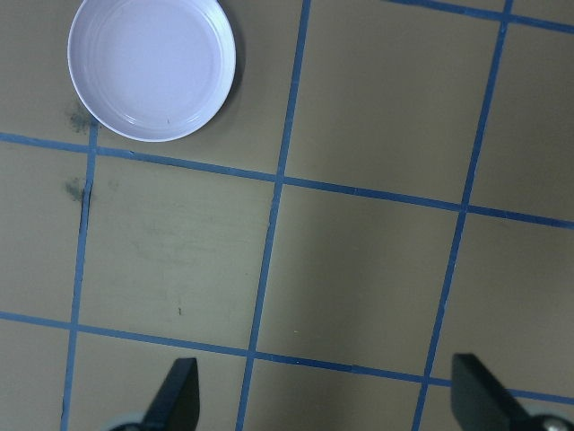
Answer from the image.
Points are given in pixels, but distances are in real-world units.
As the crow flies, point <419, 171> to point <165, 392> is 0.468 m.
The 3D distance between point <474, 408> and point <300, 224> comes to 0.418 m.
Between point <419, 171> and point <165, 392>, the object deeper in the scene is point <419, 171>.
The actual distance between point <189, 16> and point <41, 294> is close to 0.408 m.
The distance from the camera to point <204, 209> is 0.537 m.
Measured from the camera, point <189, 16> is 0.504 m away.
